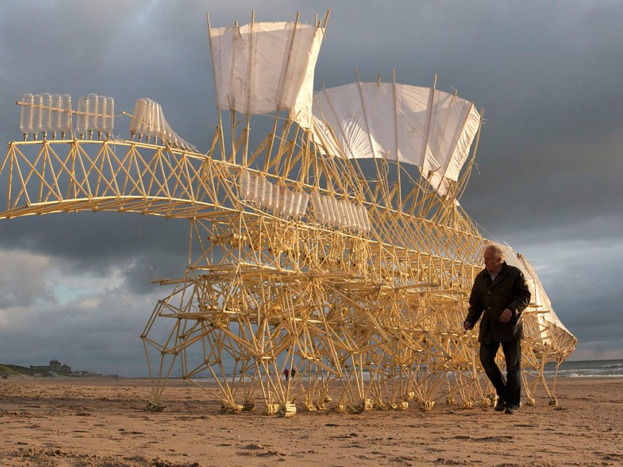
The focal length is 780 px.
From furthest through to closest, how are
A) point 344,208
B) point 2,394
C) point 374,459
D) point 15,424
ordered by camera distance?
point 2,394, point 344,208, point 15,424, point 374,459

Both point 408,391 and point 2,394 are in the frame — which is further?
point 2,394

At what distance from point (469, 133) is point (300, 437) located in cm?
1536

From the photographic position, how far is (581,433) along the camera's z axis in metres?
10.1

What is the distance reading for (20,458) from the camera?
696 cm

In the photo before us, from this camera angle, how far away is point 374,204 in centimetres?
1928

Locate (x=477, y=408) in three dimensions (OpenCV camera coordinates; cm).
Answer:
(388, 408, 1807)

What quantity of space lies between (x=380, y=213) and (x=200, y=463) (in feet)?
44.0

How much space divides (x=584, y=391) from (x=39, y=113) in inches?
996

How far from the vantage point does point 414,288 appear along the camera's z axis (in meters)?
18.0

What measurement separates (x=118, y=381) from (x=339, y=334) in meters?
47.7

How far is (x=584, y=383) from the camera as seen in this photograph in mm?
42971

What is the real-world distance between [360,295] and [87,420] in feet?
24.2

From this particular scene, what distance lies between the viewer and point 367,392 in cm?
1962

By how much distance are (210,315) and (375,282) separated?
3.90 metres

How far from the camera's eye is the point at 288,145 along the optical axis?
55.8 ft

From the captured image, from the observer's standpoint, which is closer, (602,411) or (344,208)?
(602,411)

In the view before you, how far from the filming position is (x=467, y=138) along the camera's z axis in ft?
76.0

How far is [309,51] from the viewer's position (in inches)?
661

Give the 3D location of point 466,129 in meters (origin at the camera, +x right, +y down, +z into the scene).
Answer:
(4.63, -3.09, 23.06)

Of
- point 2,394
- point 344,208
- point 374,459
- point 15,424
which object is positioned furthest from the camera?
point 2,394

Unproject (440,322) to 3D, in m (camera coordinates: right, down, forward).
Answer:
(3.72, 2.57, 22.28)
